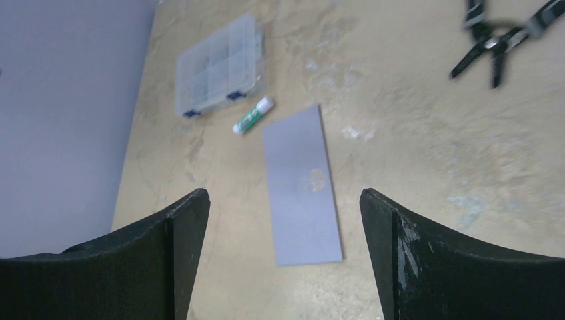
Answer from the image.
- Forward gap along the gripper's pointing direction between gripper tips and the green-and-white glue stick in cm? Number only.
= 30.8
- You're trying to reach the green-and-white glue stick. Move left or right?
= left
